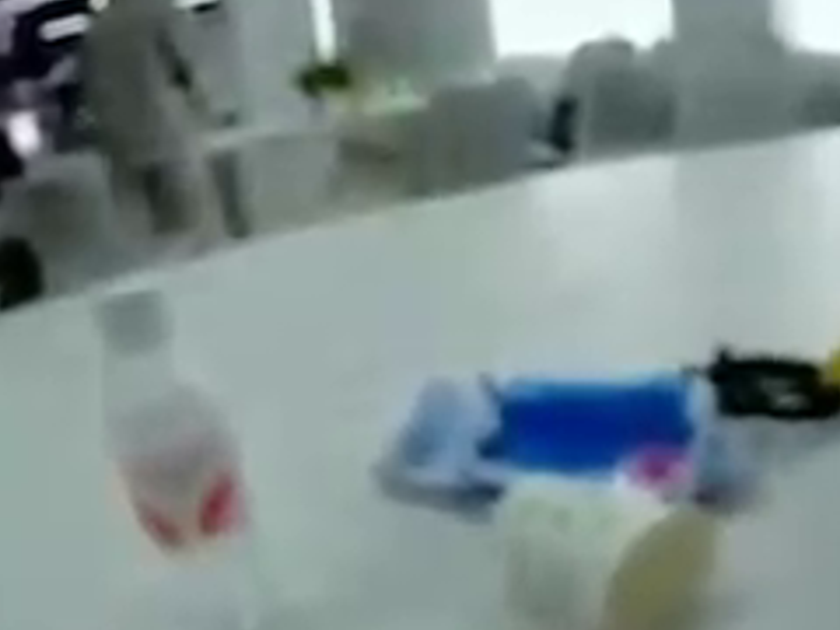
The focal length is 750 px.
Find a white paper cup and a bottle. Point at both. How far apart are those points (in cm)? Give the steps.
White paper cup: pixel (610, 565), depth ≈ 28.3 cm
Bottle: pixel (173, 449), depth ≈ 28.6 cm
Difference in the image plane ≈ 18.5 cm
Depth difference = 28.6 - 28.3 = 0.3 cm
Total distance = sqrt(difference in the image plane^2 + depth difference^2) = sqrt(18.5^2 + 0.3^2) = 18.5 cm
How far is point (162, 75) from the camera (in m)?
2.363
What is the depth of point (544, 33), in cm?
419.9
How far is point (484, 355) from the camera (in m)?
0.619
